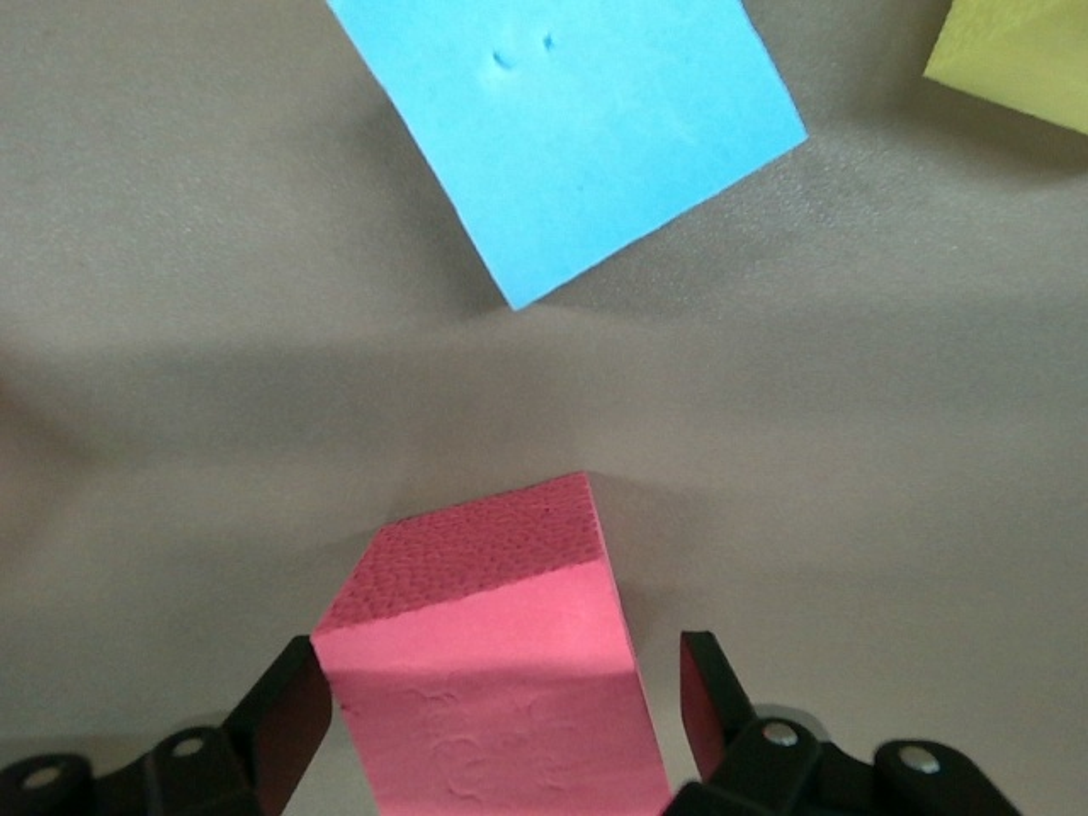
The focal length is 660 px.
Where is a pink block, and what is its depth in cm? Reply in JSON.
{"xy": [473, 645], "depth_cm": 12.8}
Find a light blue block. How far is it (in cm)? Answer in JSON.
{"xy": [572, 123], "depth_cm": 10.9}
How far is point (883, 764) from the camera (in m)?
0.098
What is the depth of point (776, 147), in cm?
11.0
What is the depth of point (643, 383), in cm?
17.6
